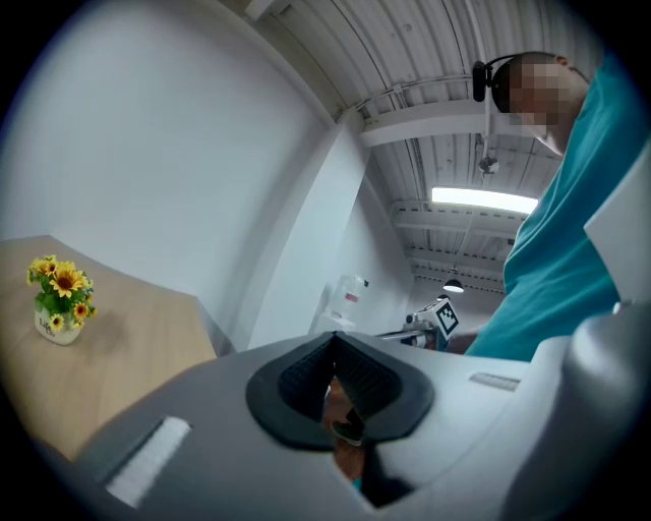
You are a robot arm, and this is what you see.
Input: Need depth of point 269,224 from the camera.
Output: ~1.087 metres
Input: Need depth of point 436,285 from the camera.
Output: ~4.362 metres
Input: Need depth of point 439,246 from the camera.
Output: ~3.568 metres
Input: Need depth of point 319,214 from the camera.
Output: ~1.121 metres
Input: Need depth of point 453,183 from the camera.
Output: ~1.720 metres
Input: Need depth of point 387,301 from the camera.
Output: ~3.311 metres
